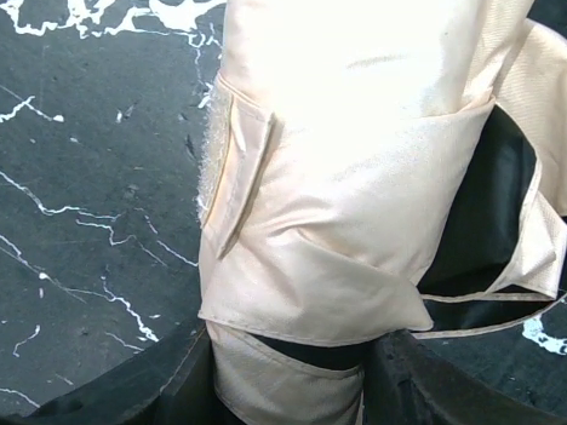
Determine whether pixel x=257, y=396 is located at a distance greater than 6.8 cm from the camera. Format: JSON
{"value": true}
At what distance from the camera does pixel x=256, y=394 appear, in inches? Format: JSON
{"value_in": 4.3}
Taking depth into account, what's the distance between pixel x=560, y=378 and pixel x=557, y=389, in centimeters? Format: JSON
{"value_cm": 0.4}
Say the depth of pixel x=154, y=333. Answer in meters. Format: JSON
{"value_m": 0.162}
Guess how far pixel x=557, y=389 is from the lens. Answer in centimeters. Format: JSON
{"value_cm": 15.7}
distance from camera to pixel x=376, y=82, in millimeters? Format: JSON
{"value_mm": 99}
